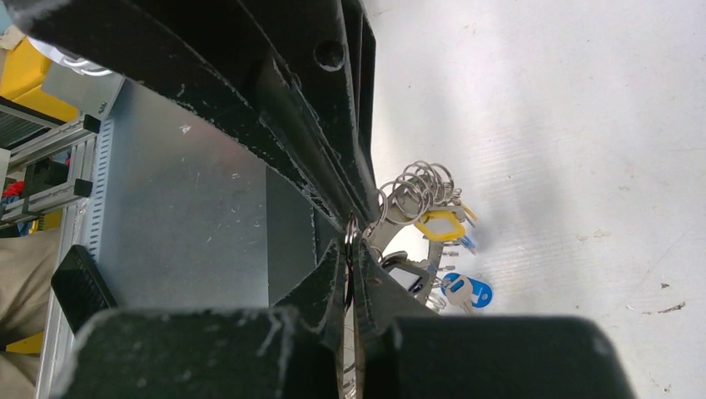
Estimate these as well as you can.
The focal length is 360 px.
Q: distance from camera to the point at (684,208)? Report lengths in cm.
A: 26.8 cm
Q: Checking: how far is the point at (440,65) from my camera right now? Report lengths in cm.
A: 38.2 cm
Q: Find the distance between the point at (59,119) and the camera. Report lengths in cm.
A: 208.5 cm
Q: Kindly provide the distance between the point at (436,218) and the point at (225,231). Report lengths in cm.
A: 33.9 cm
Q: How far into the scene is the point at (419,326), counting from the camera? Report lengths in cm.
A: 3.2 cm
